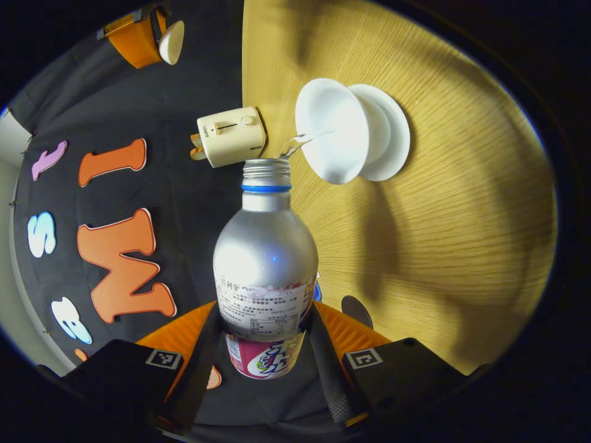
<question>Tell me the distance from the camera to the point at <351, 363>. I need it in m. Answer in JSON.</question>
<answer>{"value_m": 0.060}</answer>
<question>Estimate depth: the point at <249, 247>. I need it in m. Answer in JSON.</question>
<answer>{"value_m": 0.085}</answer>
<question>How far away does the point at <373, 334> sit from the point where this was shot (m)? Answer in JSON.</question>
<answer>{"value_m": 0.086}</answer>
<question>Estimate the distance between the camera and the point at <172, 315>. I need it in m. Answer in JSON.</question>
<answer>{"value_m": 0.349}</answer>
<question>Does the camera see the point at <160, 227> at a greater distance than the point at <424, 205>? Answer in JSON.</question>
<answer>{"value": true}</answer>
<question>The point at <175, 109> is how far from the camera (m)? Answer in JSON.</question>
<answer>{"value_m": 0.441}</answer>
<question>In three-dimensional space, how far apart are the point at <373, 334> and the point at <351, 363> (m)? Answer in JSON.</question>
<answer>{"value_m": 0.032}</answer>
<question>If I drew a straight line from the point at <424, 205> to the point at <160, 227>, how long would it be (m)? Answer in JSON.</question>
<answer>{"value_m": 0.505}</answer>
